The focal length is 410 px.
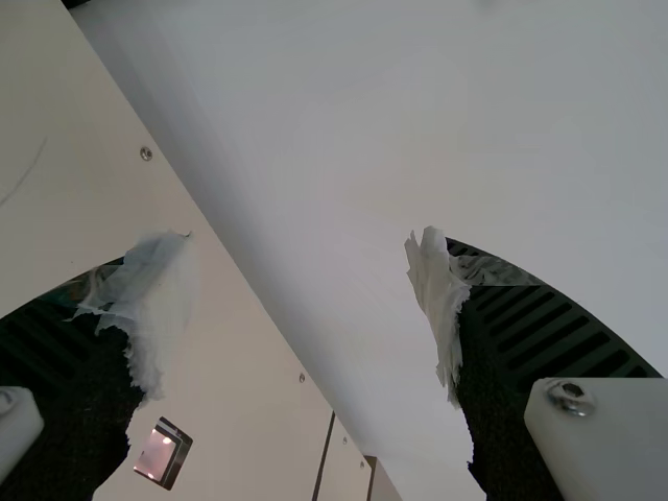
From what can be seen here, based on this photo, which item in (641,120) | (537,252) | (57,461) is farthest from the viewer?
(537,252)

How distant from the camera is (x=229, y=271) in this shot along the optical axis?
20.45 inches

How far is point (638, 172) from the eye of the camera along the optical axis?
39.0cm

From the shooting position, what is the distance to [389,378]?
724 millimetres

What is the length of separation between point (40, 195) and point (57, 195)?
0.014 meters

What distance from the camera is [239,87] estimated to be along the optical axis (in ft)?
1.368

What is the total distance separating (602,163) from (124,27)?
19.19 inches

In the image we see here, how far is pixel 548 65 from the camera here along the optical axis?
1.130 ft

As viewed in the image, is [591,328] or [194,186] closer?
[591,328]

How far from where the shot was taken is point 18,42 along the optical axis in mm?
303

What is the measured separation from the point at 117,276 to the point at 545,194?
433 mm

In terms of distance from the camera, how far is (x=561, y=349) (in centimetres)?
8.5

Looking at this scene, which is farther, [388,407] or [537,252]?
[388,407]

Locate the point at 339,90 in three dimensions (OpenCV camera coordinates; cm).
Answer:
(0.5, -15.0, 39.8)

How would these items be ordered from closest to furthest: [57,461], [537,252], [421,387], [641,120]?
1. [57,461]
2. [641,120]
3. [537,252]
4. [421,387]

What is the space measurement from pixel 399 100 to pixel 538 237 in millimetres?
227

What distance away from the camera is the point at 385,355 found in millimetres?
681

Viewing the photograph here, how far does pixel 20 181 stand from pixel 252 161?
23.0cm

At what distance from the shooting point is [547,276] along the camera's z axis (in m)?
0.500

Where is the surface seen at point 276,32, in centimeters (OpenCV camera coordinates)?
(-5.4, -19.4, 37.3)

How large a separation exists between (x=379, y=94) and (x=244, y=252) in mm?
300

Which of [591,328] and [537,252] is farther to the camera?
[537,252]

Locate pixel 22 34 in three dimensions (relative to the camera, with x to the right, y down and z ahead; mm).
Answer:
(-236, -158, 305)
